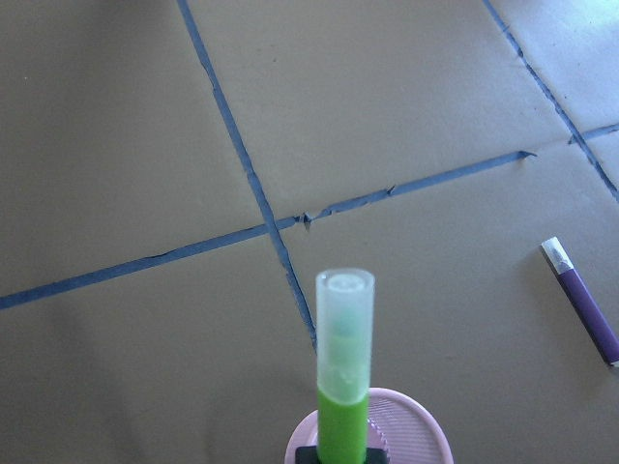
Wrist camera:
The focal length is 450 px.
Input: What's the distance from my viewpoint to the spot at <363, 104>? No need to be exact.
Output: The estimated depth of the spot at <363, 104> from the camera is 495 millimetres.
Input: How far does the camera sit from the spot at <416, 18>? No need to be exact.
Output: The spot at <416, 18> sits 569 millimetres from the camera.
Input: Tell me the distance from the camera to the spot at <36, 189>. No need to be exact.
Output: The range from the camera to the spot at <36, 189> is 384 millimetres.
Input: Checking: how far is the spot at <491, 284> from my camera right now? No need to be exact.
Output: From where the picture was taken, the spot at <491, 284> is about 435 millimetres away.
Input: Using depth, how far is the spot at <250, 143> from the spot at <337, 205>? No need to be exact.
Output: As the crow flies, the spot at <250, 143> to the spot at <337, 205> is 106 millimetres.
